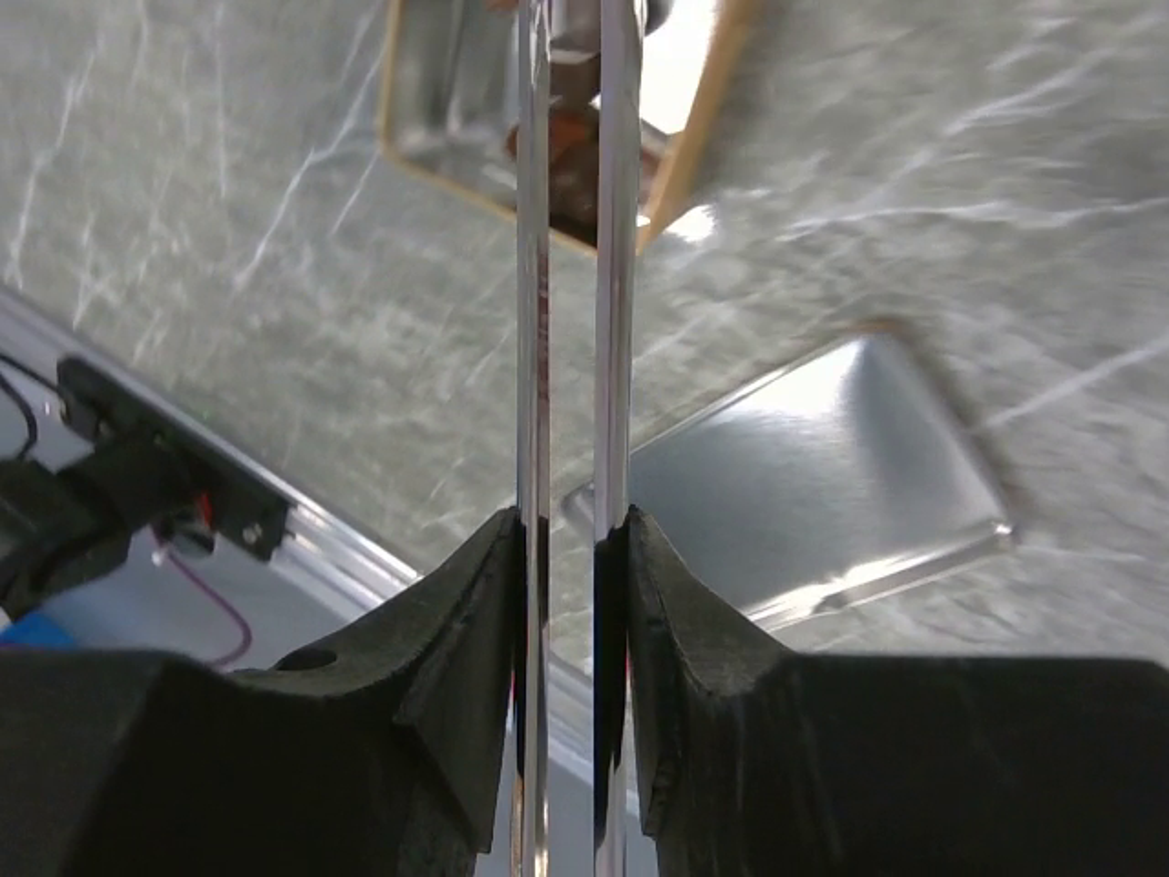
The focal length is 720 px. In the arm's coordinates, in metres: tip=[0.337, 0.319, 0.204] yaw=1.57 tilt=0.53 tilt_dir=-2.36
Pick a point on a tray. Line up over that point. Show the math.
Tray: pixel (830, 488)
Going straight down, the gripper lands at: (760, 277)
Error right in the image ≈ 0.043 m
Error up in the image ≈ -0.096 m
Image right, in the arm's axes = (cos(yaw), sin(yaw)) = (cos(1.57), sin(1.57)) = (0.001, 1.000)
Image up, in the arm's axes = (-sin(yaw), cos(yaw)) = (-1.000, 0.001)
Move = error right × image right + error up × image up = 0.043 × (0.001, 1.000) + (-0.096) × (-1.000, 0.001) = (0.096, 0.043) m
Target = tip + move = (0.337, 0.319) + (0.096, 0.043) = (0.433, 0.362) m
Length of the move = √(0.096² + 0.043²) = 0.105 m
Lined up to begin with (within 0.02 m)? 0.105 ≥ 0.02, so no
